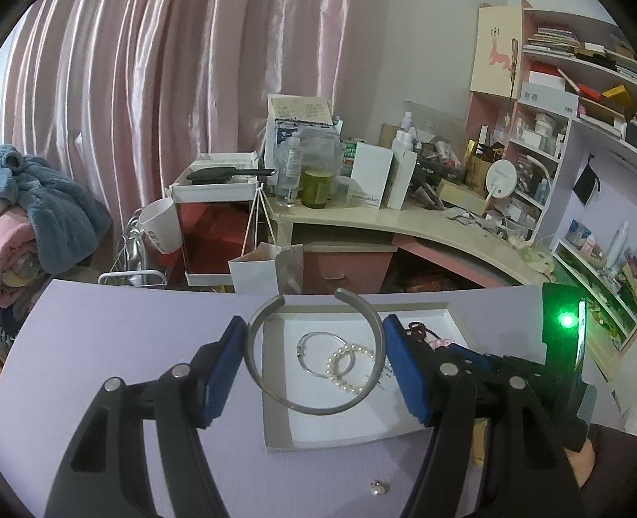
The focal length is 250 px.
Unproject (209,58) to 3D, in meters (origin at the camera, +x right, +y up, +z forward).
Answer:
(-0.358, 0.659, 0.581)

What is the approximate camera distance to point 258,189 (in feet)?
1.778

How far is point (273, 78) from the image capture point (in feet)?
2.413

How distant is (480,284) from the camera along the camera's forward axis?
26.52 inches

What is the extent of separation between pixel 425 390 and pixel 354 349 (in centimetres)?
25.8

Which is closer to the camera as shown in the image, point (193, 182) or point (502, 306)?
point (502, 306)

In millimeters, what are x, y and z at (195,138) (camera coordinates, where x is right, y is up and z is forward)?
(-449, 440, 772)

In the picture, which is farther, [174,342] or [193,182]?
[193,182]

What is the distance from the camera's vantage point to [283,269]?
2.132 ft

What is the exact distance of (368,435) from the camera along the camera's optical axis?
0.220m

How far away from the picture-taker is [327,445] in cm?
20.7

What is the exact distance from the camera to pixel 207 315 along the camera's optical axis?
12.81 inches

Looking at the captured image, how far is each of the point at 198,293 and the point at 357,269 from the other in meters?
0.541

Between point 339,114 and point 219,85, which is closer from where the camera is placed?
point 219,85

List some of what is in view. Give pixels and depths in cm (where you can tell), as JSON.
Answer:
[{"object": "lilac table", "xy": [110, 318], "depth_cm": 27.4}, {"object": "small pearl earring", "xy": [378, 488]}, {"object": "white jewelry tray", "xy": [275, 438], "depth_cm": 20.3}, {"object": "grey open metal bangle", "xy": [316, 407]}]

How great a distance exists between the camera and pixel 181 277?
0.640m

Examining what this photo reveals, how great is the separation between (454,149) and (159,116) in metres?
1.231

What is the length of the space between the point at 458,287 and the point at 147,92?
4.495ft
